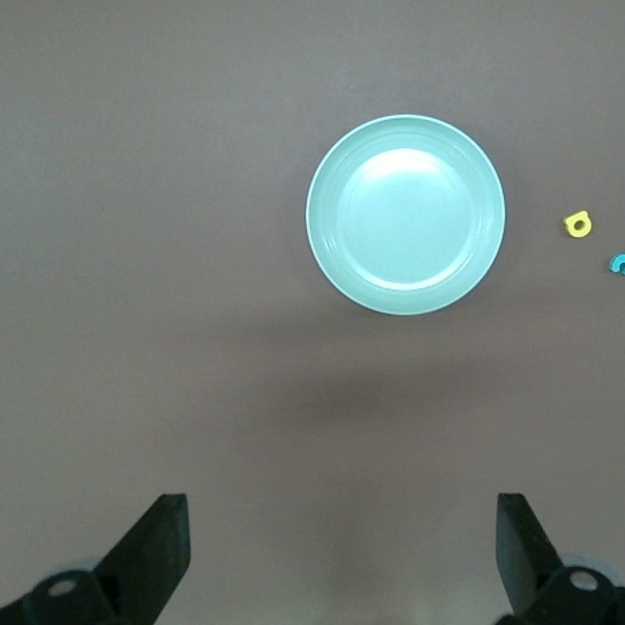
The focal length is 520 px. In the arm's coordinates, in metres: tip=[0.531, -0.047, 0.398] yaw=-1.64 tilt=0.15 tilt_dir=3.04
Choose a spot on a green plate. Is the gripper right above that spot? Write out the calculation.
Green plate: pixel (404, 216)
Spot straight below the gripper: (368, 276)
Error right in the image: about 0.038 m
Error up in the image: about 0.062 m
Image right, in the arm's axes = (cos(yaw), sin(yaw)) = (cos(-1.64), sin(-1.64)) = (-0.069, -0.998)
Image up, in the arm's axes = (-sin(yaw), cos(yaw)) = (0.998, -0.069)
Move = error right * image right + error up * image up = 0.038 * (-0.069, -0.998) + 0.062 * (0.998, -0.069) = (0.059, -0.042) m
Goal = tip + move = (0.531, -0.047) + (0.059, -0.042) = (0.590, -0.089) m
Distance to move = sqrt(0.059^2 + (-0.042)^2) = 0.072 m
Lined up (within 0.02 m)? 0.072 >= 0.02, so no
